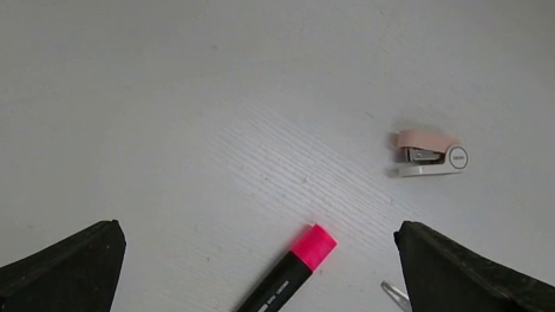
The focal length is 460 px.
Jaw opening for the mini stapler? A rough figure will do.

That'd be about 38 millimeters.

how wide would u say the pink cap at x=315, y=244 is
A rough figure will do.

Looks like 31 millimeters.

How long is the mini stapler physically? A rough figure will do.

It's 59 millimeters long.

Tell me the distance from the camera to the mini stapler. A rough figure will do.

Depth: 416 millimeters.

